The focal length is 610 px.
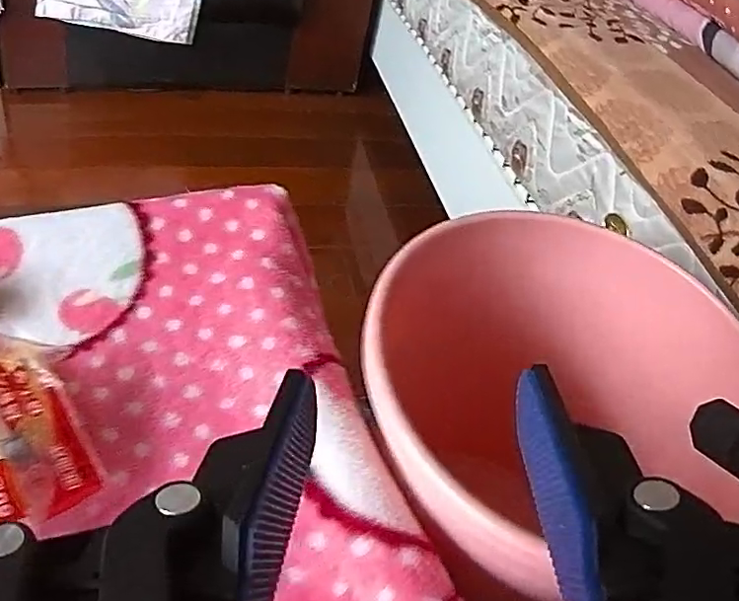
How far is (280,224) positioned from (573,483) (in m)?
0.28

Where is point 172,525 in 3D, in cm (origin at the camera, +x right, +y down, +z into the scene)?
(-2.8, 3.1, 7.8)

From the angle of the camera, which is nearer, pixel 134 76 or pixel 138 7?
pixel 138 7

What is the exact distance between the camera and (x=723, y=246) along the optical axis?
1.456 ft

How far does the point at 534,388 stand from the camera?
0.11 meters

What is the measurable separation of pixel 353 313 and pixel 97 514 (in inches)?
30.64

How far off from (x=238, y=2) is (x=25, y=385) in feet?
3.93

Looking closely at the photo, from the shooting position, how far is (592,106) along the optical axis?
603mm

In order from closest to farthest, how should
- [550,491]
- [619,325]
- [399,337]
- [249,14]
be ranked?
[550,491] → [399,337] → [619,325] → [249,14]

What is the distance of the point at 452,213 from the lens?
1.02 metres

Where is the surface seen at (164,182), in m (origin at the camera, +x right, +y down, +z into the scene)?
(-0.410, -0.226, 1.145)

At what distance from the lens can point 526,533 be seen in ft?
0.66

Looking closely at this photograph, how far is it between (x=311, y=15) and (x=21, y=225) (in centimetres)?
115.3

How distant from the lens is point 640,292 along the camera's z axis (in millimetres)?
352

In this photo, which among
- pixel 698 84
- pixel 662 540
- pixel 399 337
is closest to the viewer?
pixel 662 540

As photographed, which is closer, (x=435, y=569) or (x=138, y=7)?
(x=435, y=569)

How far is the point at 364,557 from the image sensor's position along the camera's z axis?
0.22 m

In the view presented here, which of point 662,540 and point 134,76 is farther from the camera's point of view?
point 134,76

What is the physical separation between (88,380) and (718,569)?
0.26 metres

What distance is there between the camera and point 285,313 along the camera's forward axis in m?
0.30

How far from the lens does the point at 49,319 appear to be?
277 millimetres

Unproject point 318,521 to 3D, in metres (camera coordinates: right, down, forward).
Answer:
(-0.021, 0.088, 0.231)

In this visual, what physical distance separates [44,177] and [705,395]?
1.20m
